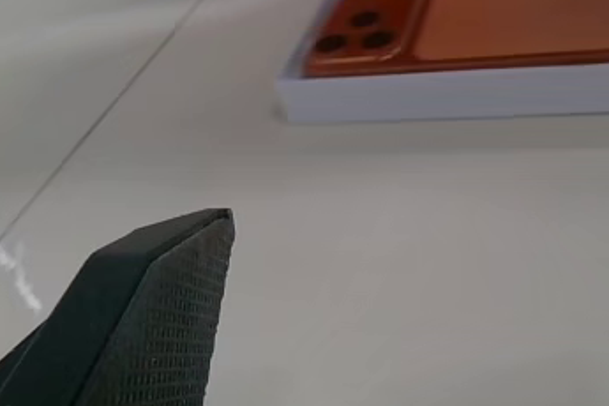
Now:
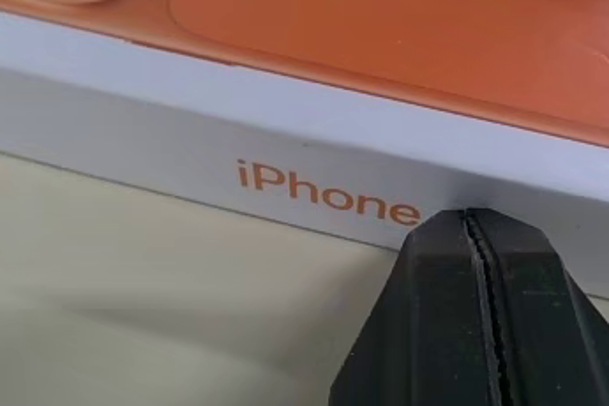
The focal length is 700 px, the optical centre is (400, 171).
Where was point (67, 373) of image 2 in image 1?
[417, 184]
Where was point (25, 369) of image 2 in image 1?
[400, 187]
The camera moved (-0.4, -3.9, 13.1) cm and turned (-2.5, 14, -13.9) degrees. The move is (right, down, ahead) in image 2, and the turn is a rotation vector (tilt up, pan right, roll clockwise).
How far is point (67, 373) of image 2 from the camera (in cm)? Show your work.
In image 1: (417, 184)
Lens distortion: small
Without the rotation = (417, 184) rotated by (2.5, -14, 13.9) degrees = (245, 136)
Parallax in y = 136 - 373 = -237 px
Pixels from centre = 136 - 171 = -35 px
Depth = (focal length * move down - pixels from centre * move ahead) / parallax = (700 * (-3.9) - (-35) * 13.1) / (-237) = (-2730 - (-458.5)) / (-237) = -2271.5 / (-237) = 9.6 cm
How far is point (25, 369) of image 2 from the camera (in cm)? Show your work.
In image 1: (400, 187)
Lens distortion: small
Without the rotation = (400, 187) rotated by (2.5, -14, 13.9) degrees = (227, 135)
Parallax in y = 135 - 369 = -234 px
Pixels from centre = 135 - 171 = -36 px
Depth = (focal length * move down - pixels from centre * move ahead) / parallax = (700 * (-3.9) - (-36) * 13.1) / (-234) = (-2730 - (-471.6)) / (-234) = -2258.4 / (-234) = 9.7 cm
